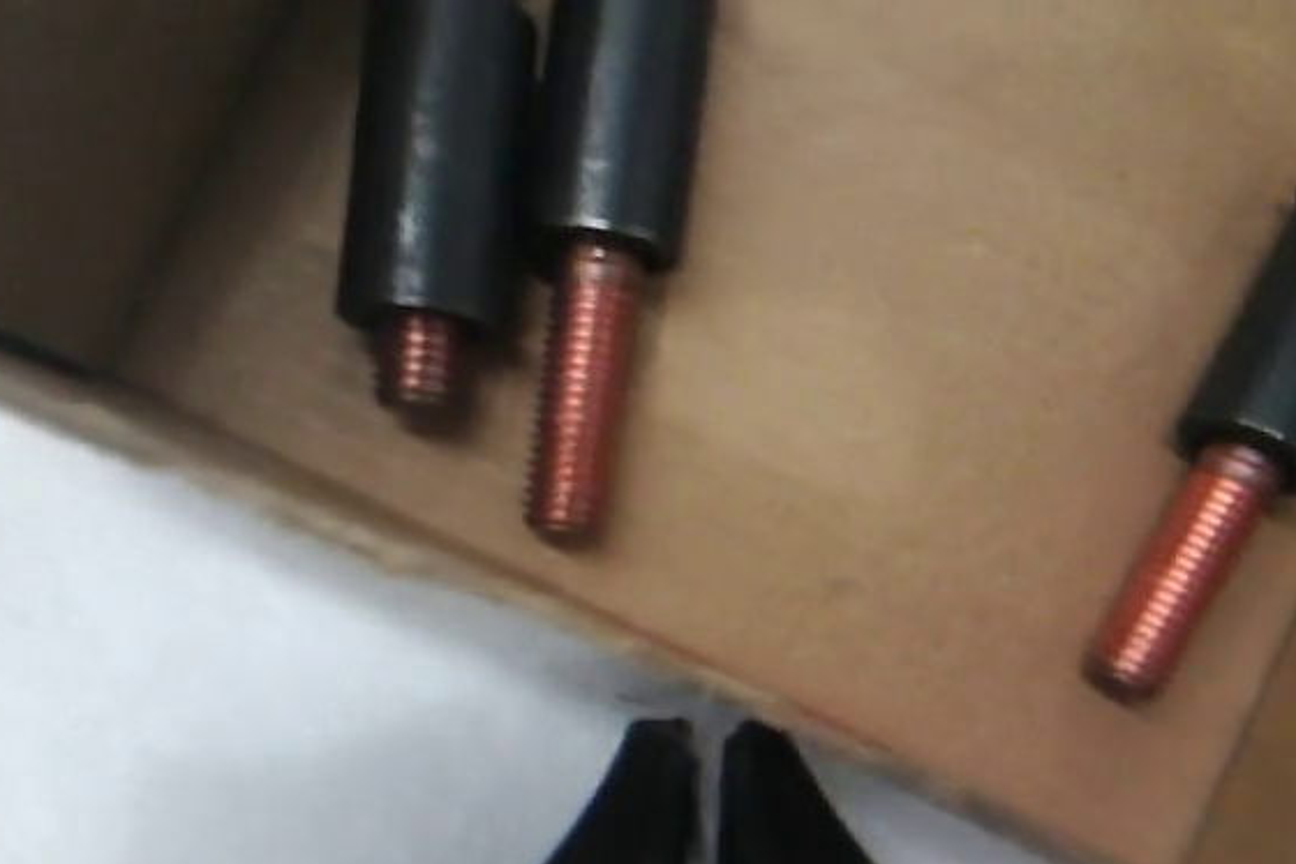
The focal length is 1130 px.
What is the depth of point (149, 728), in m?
0.123
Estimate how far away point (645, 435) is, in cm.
13.1
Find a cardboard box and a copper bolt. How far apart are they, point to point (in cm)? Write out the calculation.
Cardboard box: at (987, 220), depth ≈ 14.2 cm
Copper bolt: at (1218, 509), depth ≈ 13.4 cm
Offset in the image plane ≈ 4.4 cm
Depth offset = 14.2 - 13.4 = 0.8 cm
Total distance = sqrt(offset in the image plane^2 + depth offset^2) = sqrt(4.4^2 + 0.8^2) = 4.5 cm
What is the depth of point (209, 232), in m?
0.123
